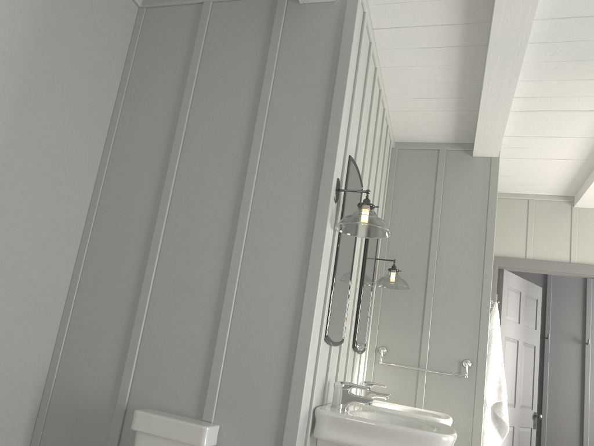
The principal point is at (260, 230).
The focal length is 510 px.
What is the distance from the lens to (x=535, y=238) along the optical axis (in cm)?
439

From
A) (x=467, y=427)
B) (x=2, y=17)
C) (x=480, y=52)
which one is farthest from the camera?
(x=467, y=427)

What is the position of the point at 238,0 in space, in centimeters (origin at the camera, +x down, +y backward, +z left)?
(-114, -254, 11)

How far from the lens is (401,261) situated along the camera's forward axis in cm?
369

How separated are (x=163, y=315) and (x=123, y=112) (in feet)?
3.49

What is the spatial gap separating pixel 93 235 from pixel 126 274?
28 centimetres

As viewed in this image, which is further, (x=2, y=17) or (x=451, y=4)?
(x=451, y=4)

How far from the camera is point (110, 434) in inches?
84.0

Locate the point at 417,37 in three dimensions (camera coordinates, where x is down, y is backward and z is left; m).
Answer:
(-1.00, -2.66, -0.81)

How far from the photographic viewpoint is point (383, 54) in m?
2.86

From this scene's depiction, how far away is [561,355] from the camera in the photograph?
523cm

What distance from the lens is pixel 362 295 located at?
2.99 m

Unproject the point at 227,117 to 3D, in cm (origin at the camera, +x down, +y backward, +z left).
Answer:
(-53, -238, 16)

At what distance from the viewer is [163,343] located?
2.18m

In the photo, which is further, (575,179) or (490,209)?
(575,179)

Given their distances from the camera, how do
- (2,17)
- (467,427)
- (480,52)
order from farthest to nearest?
(467,427) → (480,52) → (2,17)

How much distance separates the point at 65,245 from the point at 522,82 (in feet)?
8.54

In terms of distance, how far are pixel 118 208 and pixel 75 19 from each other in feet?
2.85

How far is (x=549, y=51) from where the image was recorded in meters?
2.60

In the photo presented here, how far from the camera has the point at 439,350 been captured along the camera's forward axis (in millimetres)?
3456

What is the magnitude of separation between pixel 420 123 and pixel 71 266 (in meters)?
2.49

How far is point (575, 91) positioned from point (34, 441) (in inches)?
131

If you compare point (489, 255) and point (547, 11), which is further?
point (489, 255)
